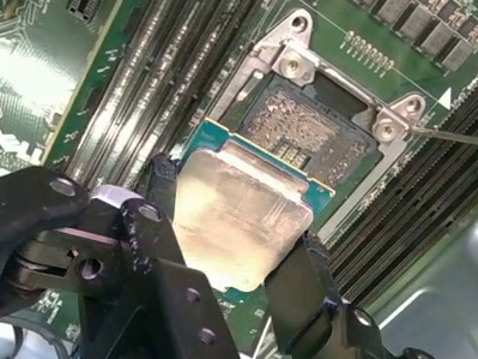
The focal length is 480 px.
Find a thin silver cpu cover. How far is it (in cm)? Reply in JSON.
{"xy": [242, 214], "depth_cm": 14.2}
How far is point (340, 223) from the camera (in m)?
0.213
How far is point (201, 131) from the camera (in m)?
0.132
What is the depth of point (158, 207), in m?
0.119
